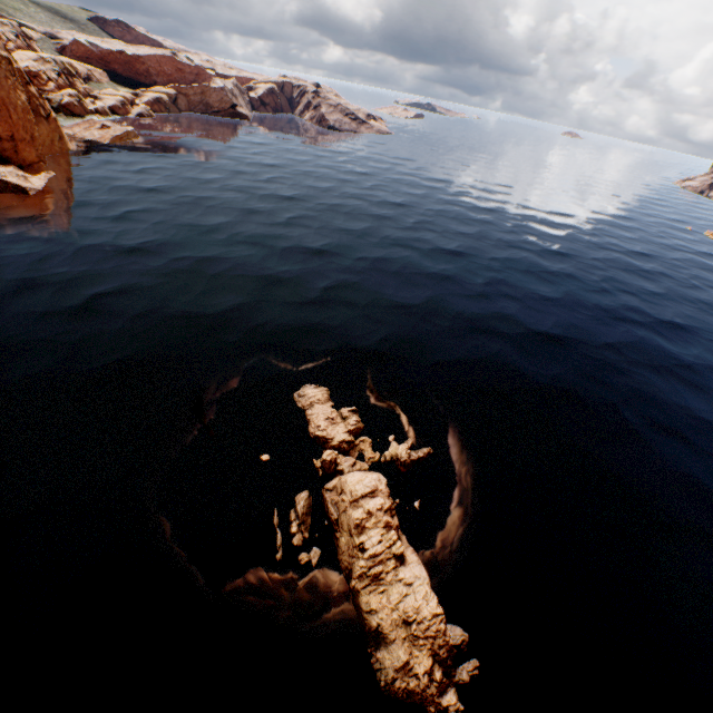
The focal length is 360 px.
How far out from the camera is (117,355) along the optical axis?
25.1m

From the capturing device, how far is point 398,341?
31656 mm

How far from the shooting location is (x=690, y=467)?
2527 cm

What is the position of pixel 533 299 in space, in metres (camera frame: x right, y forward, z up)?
(21.08, 42.56, 6.85)

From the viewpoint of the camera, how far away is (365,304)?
35.7 metres

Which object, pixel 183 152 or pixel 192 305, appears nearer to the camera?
pixel 192 305

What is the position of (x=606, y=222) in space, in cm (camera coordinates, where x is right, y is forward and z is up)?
(5485, 7819, 2944)

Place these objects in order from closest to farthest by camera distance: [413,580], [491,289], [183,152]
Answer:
[413,580] < [491,289] < [183,152]

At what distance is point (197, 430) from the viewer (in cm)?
2147

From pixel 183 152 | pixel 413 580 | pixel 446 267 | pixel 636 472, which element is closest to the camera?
pixel 413 580

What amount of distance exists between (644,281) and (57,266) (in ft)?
241

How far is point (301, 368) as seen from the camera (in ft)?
88.9

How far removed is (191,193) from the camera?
52594 mm

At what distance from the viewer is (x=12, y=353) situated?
78.3ft

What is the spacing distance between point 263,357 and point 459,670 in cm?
2138

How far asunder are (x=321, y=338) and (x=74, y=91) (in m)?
92.3

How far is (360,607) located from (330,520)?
159 inches

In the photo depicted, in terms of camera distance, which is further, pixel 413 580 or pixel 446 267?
pixel 446 267

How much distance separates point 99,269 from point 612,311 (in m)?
56.0

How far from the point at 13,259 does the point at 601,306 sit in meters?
62.3

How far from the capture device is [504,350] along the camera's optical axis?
33156mm

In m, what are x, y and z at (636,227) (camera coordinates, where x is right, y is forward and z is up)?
(61.60, 78.38, 28.29)
